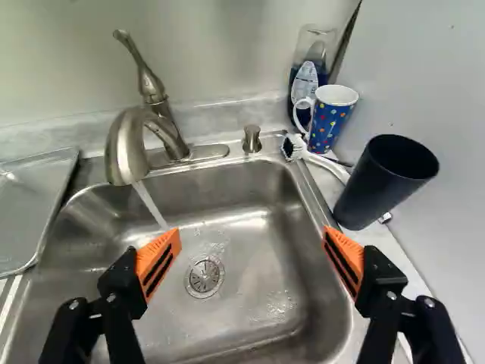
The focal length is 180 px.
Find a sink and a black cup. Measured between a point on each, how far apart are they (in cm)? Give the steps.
Sink: pixel (258, 227), depth ≈ 57.5 cm
Black cup: pixel (383, 178), depth ≈ 23.5 cm
Difference across the image ≈ 20.2 cm
Depth difference = 57.5 - 23.5 = 34.0 cm
Distance = √(difference across the image² + depth difference²) = √(20.2² + 34.0²) = 39.5 cm
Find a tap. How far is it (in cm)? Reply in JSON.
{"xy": [127, 152], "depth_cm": 21.5}
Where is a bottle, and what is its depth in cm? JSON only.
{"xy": [312, 57], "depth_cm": 39.2}
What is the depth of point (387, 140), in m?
0.270
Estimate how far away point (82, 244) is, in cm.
41.1
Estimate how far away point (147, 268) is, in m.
0.125
